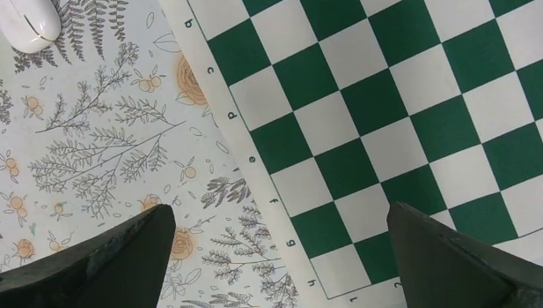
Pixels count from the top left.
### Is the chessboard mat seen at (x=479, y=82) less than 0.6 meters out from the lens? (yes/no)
yes

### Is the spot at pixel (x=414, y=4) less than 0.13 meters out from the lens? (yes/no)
no

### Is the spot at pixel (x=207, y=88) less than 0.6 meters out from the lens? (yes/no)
yes

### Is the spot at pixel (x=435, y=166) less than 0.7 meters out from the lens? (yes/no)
yes

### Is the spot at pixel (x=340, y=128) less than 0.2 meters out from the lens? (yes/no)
no

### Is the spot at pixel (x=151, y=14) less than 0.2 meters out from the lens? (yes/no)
no

